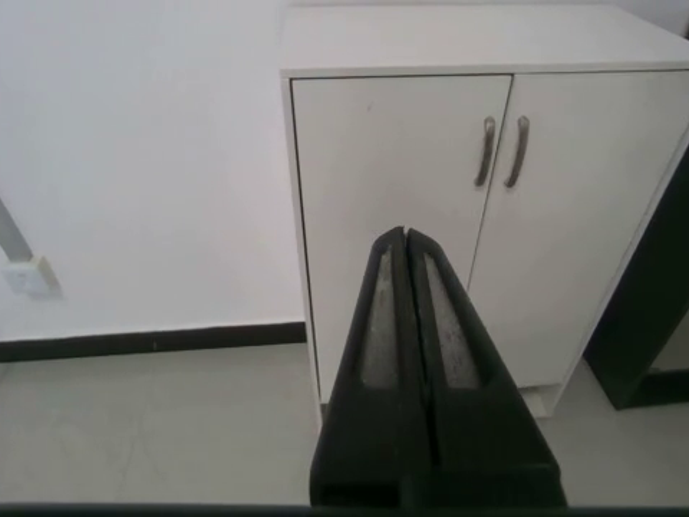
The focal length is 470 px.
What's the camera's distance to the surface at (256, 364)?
1210mm or so.

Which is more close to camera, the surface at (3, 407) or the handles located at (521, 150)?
The handles located at (521, 150) is in front.

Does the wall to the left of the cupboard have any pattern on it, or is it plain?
The wall is plain white with no printed pattern.

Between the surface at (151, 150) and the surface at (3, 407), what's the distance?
I get 757mm.

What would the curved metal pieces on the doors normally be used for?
They are handles used for pulling the doors open and shut.

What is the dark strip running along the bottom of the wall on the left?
It is a dark baseboard where the wall meets the floor.

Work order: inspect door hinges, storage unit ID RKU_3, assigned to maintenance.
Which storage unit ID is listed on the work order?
RKU_3

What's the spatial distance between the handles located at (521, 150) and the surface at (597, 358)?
That's roughly 766mm.

